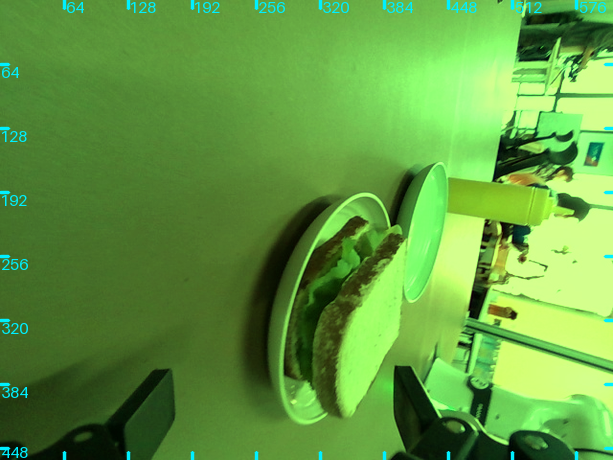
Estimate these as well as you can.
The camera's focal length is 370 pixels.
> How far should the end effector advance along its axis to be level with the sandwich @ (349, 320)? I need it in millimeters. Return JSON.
{"result_mm": 69}
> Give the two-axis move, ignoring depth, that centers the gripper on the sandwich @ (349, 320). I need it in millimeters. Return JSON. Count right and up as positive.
{"right_mm": 35, "up_mm": 2}
